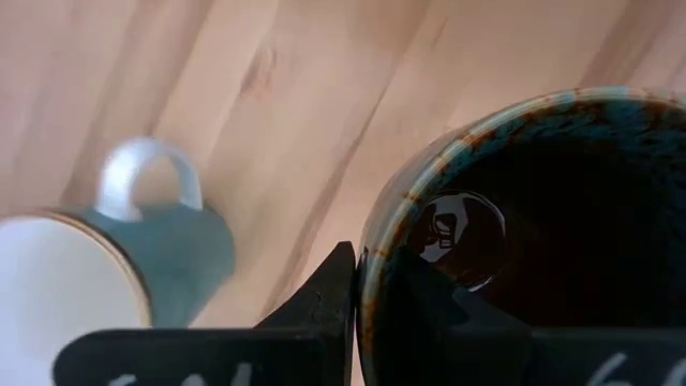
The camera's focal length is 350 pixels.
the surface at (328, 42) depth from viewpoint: 0.24 metres
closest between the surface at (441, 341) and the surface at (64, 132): the surface at (441, 341)
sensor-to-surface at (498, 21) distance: 0.23 metres
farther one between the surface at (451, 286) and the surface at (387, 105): the surface at (387, 105)
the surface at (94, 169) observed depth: 0.26 metres
